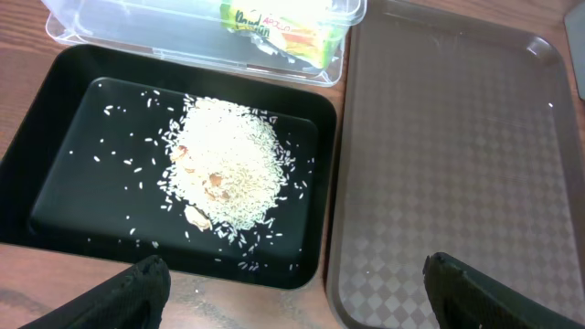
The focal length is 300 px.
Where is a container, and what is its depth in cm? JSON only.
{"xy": [179, 31], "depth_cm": 30.8}
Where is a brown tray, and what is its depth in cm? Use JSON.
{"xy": [462, 186], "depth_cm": 33.6}
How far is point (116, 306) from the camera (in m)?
0.073
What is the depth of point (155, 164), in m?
0.293
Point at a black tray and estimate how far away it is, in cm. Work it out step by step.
Pixel: (68, 204)
Edge pixels: (15, 138), (327, 190)
Span in the image = √((327 − 15)² + (190 − 138)²) = 316 px
Real span ≈ 27.1 cm
Distance = focal length × real span / span in the image = 300 × 27.1 / 316 = 25.7 cm
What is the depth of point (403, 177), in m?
0.329
